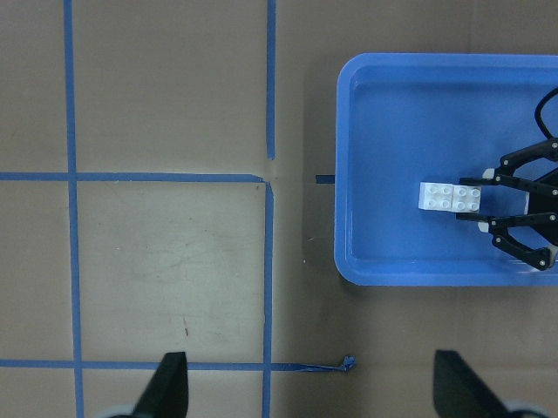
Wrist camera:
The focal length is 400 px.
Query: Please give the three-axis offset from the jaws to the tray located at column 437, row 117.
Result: 17.3 cm to the right; 13.2 cm up; 34.6 cm forward
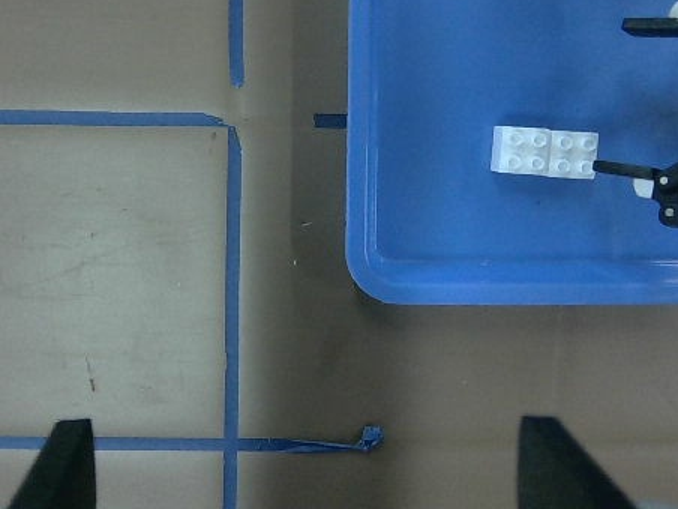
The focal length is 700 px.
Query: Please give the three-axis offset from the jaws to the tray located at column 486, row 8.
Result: 14.7 cm to the right; 13.7 cm up; 34.7 cm forward
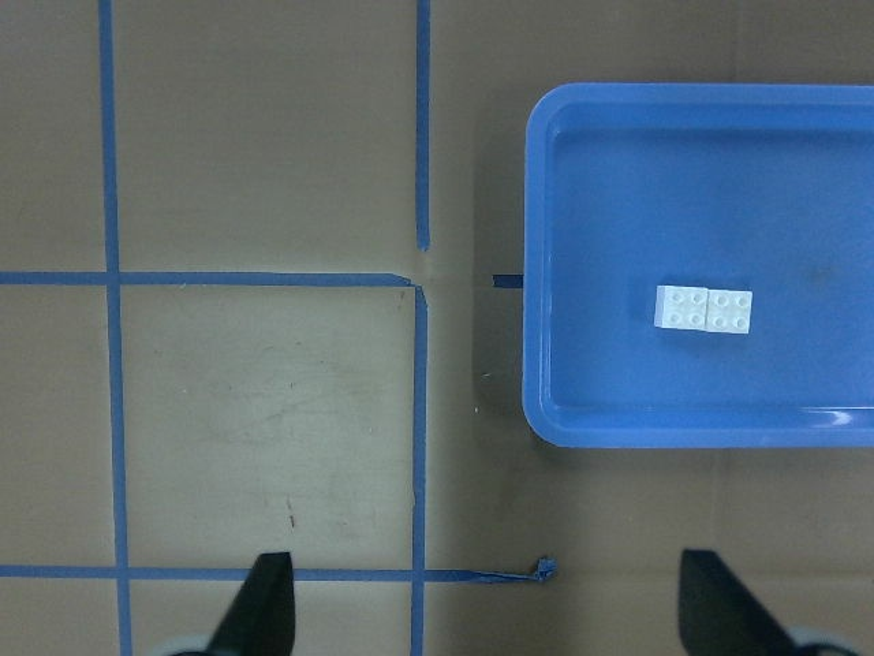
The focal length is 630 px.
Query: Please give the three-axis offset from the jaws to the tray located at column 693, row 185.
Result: 18.0 cm to the right; 13.2 cm up; 34.8 cm forward
